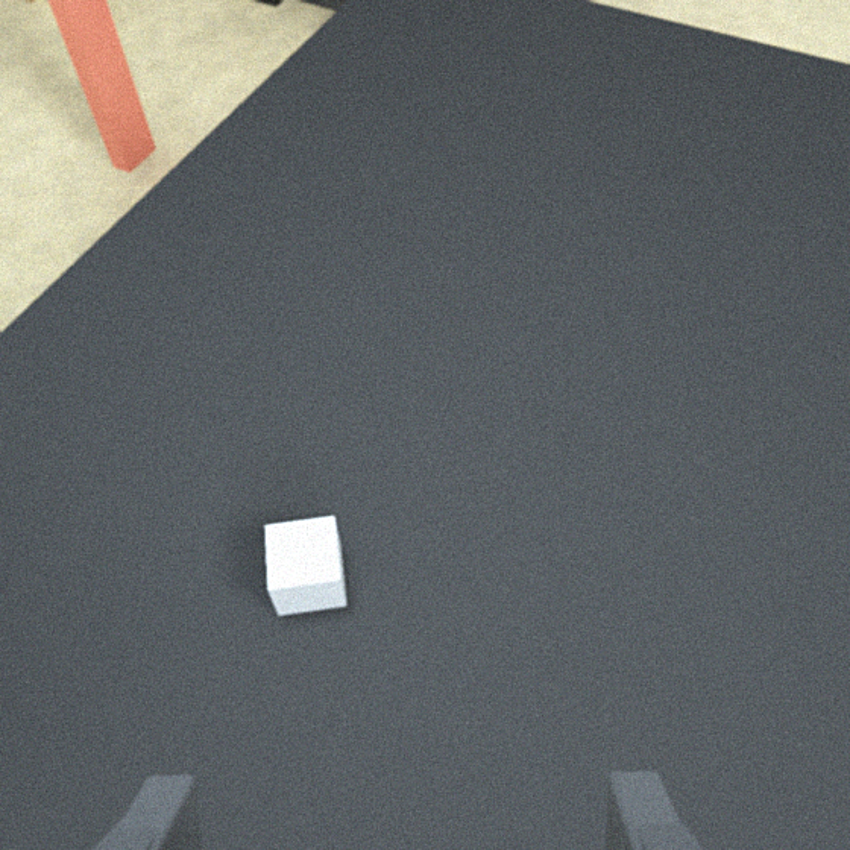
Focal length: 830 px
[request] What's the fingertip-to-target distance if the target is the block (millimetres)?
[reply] 263
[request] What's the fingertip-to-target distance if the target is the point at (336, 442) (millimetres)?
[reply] 347
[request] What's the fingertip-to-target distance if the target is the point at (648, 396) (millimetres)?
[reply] 390
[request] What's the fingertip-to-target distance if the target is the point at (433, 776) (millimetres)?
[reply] 252
